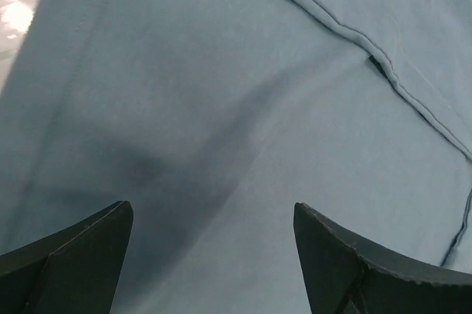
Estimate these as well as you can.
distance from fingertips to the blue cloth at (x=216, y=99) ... 6.5cm
